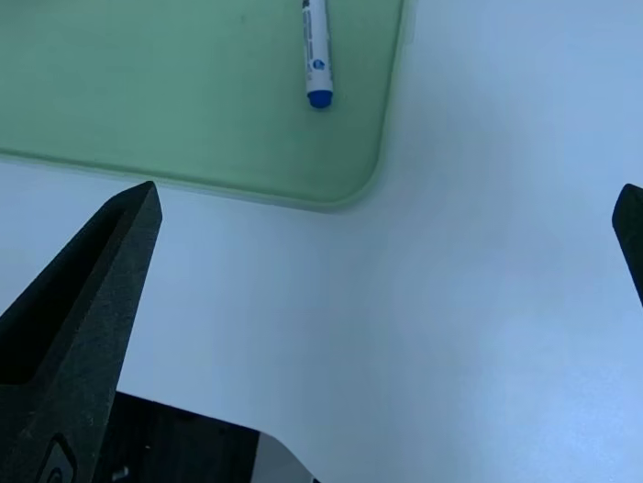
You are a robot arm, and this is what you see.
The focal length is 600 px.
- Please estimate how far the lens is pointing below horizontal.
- 74°
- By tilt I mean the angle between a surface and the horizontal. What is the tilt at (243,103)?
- 0°
